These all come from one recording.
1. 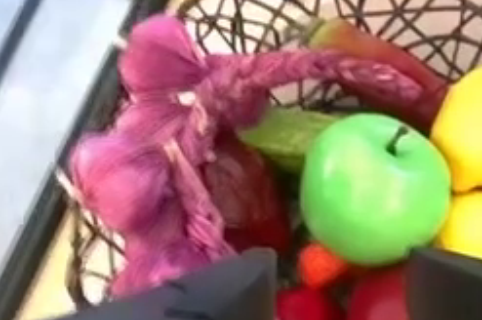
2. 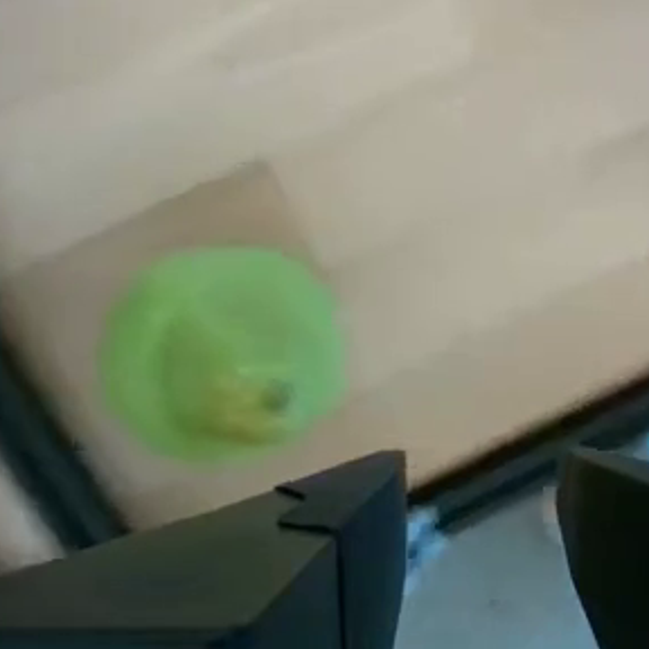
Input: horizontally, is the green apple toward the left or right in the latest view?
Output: left
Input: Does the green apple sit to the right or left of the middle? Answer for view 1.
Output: right
